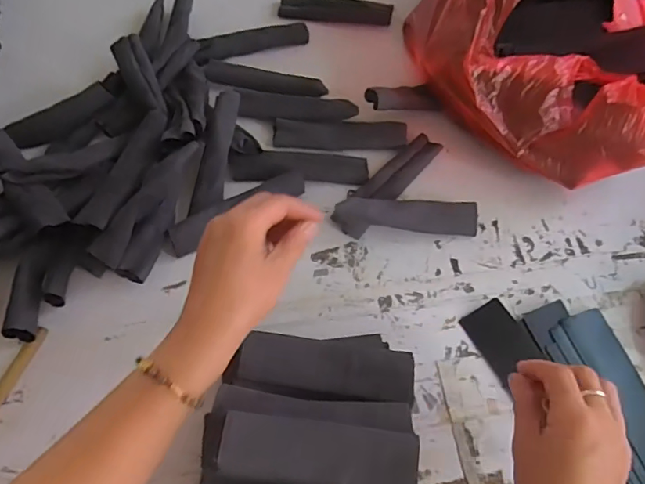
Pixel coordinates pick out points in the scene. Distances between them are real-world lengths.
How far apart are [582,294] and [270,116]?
38.8 cm

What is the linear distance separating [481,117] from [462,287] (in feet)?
0.568

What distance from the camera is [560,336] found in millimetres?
476

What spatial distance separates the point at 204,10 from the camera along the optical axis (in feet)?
3.041

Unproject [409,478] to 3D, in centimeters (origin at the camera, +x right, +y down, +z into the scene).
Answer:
(6.5, 17.7, 37.4)

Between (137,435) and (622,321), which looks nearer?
(137,435)

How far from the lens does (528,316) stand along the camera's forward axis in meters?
0.484

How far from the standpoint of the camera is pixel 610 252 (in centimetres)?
52.3

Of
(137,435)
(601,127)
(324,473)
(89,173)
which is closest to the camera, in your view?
(137,435)

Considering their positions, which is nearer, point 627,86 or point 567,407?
point 567,407

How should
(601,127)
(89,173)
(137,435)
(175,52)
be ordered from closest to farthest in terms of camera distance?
1. (137,435)
2. (601,127)
3. (89,173)
4. (175,52)

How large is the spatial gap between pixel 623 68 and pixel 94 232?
0.628 meters

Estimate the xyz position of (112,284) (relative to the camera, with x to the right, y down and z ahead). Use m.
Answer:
(-0.211, 0.043, 0.502)

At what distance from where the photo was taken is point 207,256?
35.4 centimetres

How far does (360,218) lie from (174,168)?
0.634 feet

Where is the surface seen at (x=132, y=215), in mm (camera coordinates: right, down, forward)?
(-184, -25, 487)

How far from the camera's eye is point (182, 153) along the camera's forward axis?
0.509 m

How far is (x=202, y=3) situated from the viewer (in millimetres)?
920

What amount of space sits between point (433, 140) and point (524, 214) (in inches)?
5.13

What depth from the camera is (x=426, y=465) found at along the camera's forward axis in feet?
1.432

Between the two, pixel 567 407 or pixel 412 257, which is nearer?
pixel 567 407

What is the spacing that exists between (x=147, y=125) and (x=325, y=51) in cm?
25.2

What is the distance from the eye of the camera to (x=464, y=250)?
1.711 ft
